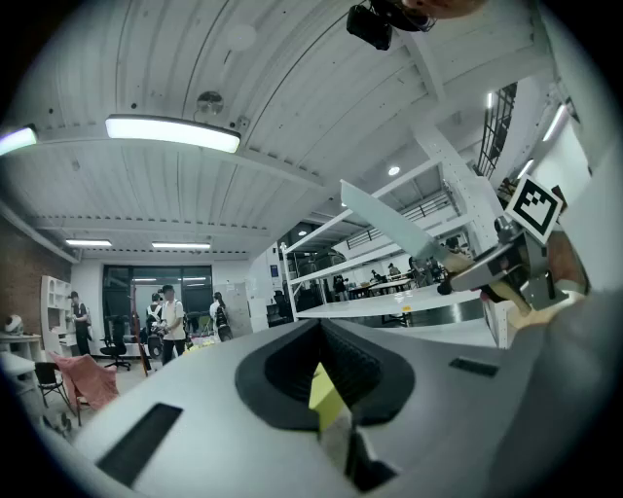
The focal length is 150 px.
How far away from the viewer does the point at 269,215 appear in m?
2.95

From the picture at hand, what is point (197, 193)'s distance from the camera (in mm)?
1769

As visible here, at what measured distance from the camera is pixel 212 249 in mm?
3881

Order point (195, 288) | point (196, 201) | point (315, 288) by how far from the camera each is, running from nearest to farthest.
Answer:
1. point (196, 201)
2. point (195, 288)
3. point (315, 288)

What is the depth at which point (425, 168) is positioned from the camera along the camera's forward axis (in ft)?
2.50

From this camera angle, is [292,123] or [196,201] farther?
[196,201]

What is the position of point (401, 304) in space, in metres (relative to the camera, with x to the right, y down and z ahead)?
(0.593, 0.388, 0.884)

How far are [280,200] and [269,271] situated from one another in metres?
3.21

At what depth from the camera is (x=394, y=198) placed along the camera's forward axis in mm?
1178

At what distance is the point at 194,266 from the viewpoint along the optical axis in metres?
3.81

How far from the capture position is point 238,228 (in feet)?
9.98

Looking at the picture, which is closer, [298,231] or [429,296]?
[429,296]

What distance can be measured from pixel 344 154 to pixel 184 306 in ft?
17.32

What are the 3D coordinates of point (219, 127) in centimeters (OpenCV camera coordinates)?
(-75.1, -95.4, 84.8)

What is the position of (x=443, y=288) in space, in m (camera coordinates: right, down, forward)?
(0.835, 0.261, 0.758)

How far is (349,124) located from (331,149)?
0.39 meters

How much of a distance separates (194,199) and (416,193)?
2.93m

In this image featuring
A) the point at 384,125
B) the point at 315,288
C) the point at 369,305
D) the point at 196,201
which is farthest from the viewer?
the point at 315,288

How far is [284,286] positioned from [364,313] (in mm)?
4527

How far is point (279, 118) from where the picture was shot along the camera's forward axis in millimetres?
1172

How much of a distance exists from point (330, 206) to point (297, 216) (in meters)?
4.08

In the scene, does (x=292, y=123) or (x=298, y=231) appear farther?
(x=298, y=231)

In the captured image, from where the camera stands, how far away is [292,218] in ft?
9.39
